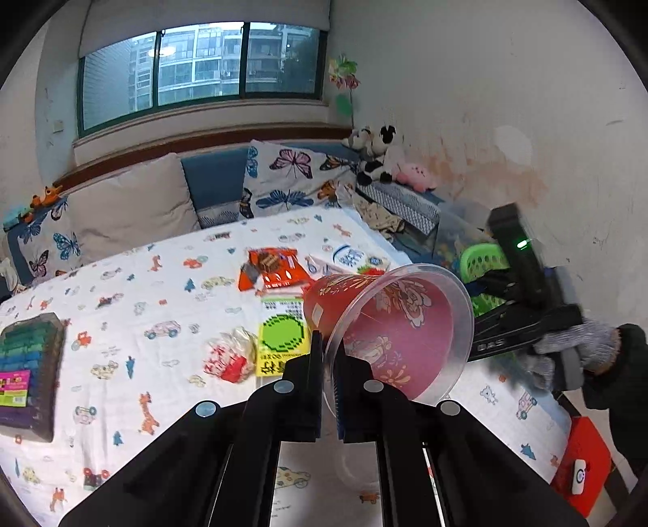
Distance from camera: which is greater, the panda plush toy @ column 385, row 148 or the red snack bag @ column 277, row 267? The panda plush toy is the more distant one.
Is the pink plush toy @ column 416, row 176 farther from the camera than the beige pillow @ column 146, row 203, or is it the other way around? That would be the pink plush toy.
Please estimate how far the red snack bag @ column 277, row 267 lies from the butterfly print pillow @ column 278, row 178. Straight line: 859 millimetres.
